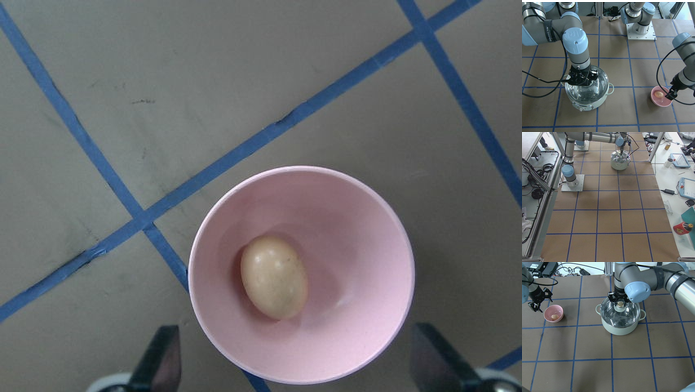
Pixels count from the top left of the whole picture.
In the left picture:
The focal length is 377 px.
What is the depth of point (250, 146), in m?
0.272
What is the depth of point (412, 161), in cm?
26.9
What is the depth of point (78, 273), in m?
0.289
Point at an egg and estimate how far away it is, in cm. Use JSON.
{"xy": [275, 277], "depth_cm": 24.6}
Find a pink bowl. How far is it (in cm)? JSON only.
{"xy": [383, 246], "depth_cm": 23.7}
